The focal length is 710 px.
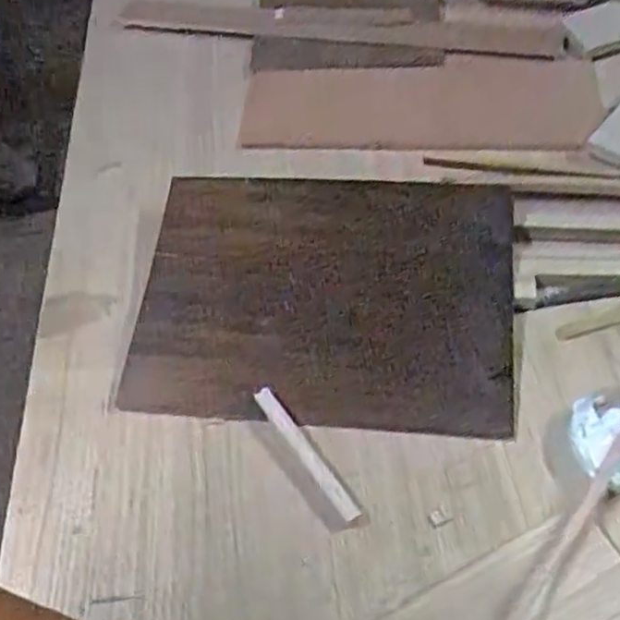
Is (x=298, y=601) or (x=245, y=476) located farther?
(x=245, y=476)

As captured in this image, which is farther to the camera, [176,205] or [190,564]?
[176,205]

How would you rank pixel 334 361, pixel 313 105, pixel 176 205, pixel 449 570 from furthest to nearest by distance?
pixel 313 105
pixel 176 205
pixel 334 361
pixel 449 570

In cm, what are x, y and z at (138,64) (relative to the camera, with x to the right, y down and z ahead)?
(-25.9, -37.0, 107.4)

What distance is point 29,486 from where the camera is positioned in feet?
2.003

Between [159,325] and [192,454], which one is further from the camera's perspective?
[159,325]

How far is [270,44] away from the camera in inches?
38.97

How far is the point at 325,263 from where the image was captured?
69.5 cm

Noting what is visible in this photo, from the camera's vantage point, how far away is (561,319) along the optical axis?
0.660 m

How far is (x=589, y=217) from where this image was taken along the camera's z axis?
0.711 metres

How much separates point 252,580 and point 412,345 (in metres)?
0.247

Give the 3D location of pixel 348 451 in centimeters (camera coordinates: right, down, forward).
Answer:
(3.4, 12.2, 60.8)

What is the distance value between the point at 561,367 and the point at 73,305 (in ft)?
1.563

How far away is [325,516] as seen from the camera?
569 millimetres

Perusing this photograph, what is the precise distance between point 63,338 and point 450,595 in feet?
1.391

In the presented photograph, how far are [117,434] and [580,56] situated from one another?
28.19 inches

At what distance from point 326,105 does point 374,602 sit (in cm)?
65.0

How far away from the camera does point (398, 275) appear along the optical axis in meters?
0.684

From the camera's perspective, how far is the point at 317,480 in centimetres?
59.0

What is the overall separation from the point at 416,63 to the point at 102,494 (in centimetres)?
64.0

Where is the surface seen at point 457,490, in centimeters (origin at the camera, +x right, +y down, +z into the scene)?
(12.0, 14.6, 56.8)

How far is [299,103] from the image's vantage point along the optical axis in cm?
94.0

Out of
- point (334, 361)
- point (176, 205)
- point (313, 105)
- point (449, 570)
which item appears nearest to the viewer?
point (449, 570)
